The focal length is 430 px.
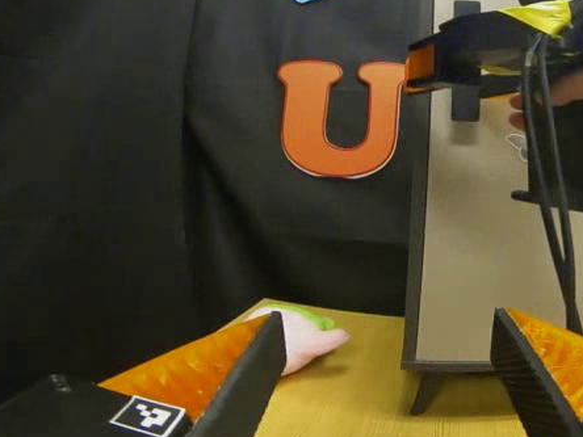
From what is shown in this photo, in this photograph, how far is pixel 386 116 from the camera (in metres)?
0.856

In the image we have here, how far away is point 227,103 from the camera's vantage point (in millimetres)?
958

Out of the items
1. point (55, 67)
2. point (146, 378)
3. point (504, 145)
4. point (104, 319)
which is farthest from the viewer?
point (104, 319)

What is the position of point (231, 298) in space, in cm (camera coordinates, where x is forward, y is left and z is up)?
(108.5, 16.2, -24.0)

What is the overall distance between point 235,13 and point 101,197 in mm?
583

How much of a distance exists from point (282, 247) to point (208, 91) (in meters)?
0.455

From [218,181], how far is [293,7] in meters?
0.511

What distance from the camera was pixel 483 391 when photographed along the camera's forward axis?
1.774ft

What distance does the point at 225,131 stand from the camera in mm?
973

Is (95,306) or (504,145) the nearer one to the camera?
(504,145)

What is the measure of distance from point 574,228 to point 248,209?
2.428 feet

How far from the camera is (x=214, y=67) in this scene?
94.7 cm

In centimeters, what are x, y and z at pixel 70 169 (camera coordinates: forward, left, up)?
(78.6, 46.5, 8.4)

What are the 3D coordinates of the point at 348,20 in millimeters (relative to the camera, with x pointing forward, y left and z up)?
(856, -114, 511)

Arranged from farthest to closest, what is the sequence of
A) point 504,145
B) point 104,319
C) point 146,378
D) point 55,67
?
point 104,319, point 55,67, point 504,145, point 146,378

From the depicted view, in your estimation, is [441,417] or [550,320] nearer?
[550,320]

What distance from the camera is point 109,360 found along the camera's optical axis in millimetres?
897

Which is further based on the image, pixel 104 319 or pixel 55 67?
pixel 104 319

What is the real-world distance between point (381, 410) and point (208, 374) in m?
0.518

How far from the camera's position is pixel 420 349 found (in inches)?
18.71

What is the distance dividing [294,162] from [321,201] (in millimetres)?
116

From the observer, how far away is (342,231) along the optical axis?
0.932 meters

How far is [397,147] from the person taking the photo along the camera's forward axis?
2.815ft
